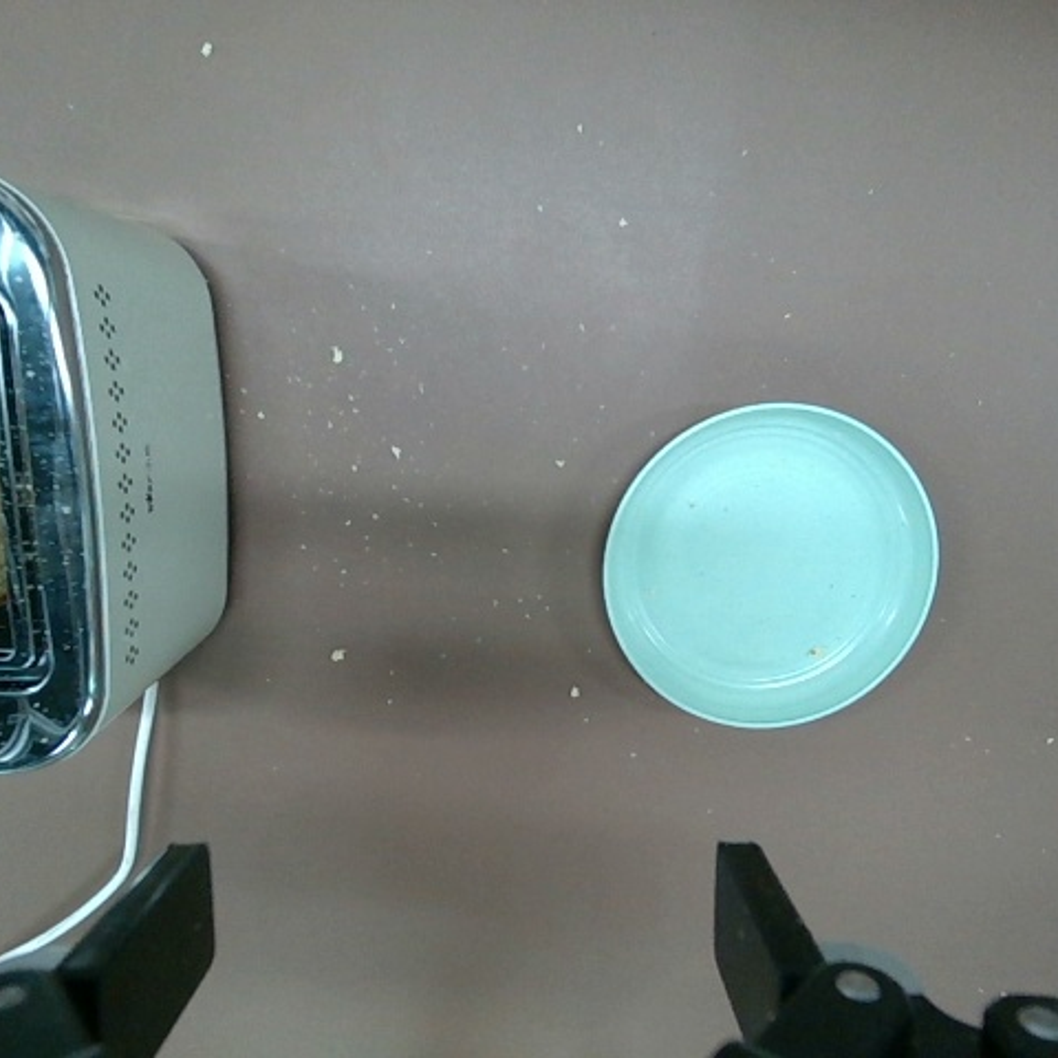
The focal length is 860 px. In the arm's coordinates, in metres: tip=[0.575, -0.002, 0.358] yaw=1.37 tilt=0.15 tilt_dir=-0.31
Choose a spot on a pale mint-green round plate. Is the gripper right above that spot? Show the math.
Pale mint-green round plate: pixel (770, 567)
Where the gripper would land: (513, 498)
Offset right in the image ≈ 0.156 m
Offset up in the image ≈ -0.045 m
Image right, in the arm's axes = (cos(yaw), sin(yaw)) = (cos(1.37), sin(1.37)) = (0.199, 0.980)
Image up, in the arm's axes = (-sin(yaw), cos(yaw)) = (-0.980, 0.199)
Move = offset right × image right + offset up × image up = 0.156 × (0.199, 0.980) + (-0.045) × (-0.980, 0.199) = (0.075, 0.144) m
Target = tip + move = (0.575, -0.002) + (0.075, 0.144) = (0.650, 0.142) m
Distance to move = √(0.075² + 0.144²) = 0.162 m
Lined up (within 0.02 m)? 0.162 ≥ 0.02, so no
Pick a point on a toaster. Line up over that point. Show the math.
Toaster: pixel (84, 309)
Where the gripper would land: (513, 498)
Offset right in the image ≈ -0.165 m
Offset up in the image ≈ 0.111 m
Image right, in the arm's axes = (cos(yaw), sin(yaw)) = (cos(1.37), sin(1.37)) = (0.199, 0.980)
Image up, in the arm's axes = (-sin(yaw), cos(yaw)) = (-0.980, 0.199)
Move = offset right × image right + offset up × image up = -0.165 × (0.199, 0.980) + 0.111 × (-0.980, 0.199) = (-0.142, -0.140) m
Target = tip + move = (0.575, -0.002) + (-0.142, -0.140) = (0.433, -0.142) m
Distance to move = √((-0.142)² + (-0.140)²) = 0.199 m
Lined up before the move (within 0.02 m)? 0.199 ≥ 0.02, so no
